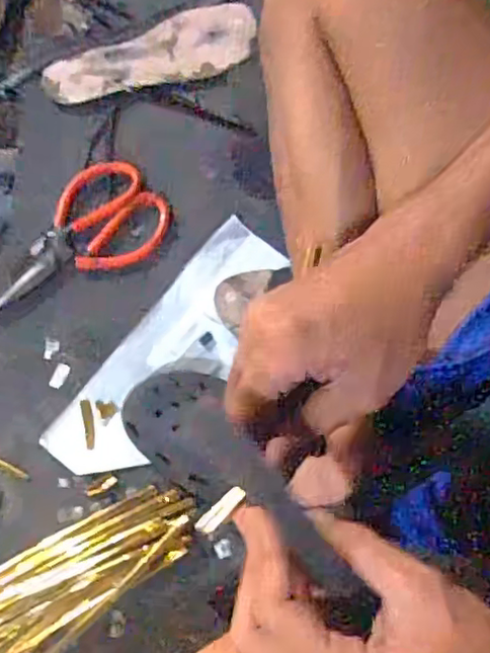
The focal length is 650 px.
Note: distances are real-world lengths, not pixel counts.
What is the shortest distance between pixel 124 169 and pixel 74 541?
36.6cm

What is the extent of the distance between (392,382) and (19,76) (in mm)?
578

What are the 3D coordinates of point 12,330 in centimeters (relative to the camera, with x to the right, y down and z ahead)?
(-22.6, 0.6, 61.0)

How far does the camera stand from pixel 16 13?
743 millimetres

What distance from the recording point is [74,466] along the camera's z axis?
22.03 inches

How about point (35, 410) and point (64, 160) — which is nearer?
point (35, 410)

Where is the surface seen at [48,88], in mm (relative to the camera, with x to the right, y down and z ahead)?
(-208, -242, 695)

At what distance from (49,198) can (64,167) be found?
0.04 m

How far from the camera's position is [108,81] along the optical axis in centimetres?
70.7

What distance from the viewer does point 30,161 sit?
667mm

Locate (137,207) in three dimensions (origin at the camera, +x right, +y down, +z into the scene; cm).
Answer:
(-11.0, -11.4, 65.6)

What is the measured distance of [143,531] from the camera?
1.759ft

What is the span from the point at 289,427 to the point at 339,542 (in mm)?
57

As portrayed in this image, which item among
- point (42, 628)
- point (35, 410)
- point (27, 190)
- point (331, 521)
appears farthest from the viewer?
point (27, 190)

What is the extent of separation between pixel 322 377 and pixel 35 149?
48.7cm

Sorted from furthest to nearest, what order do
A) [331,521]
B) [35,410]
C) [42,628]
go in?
1. [35,410]
2. [42,628]
3. [331,521]

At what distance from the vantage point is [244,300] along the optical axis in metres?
0.63

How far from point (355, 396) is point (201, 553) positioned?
29.5 cm

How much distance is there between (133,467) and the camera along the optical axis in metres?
0.56

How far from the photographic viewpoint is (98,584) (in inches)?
20.63

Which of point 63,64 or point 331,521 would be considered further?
point 63,64

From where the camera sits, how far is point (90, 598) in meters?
0.52

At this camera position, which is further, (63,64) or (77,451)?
(63,64)
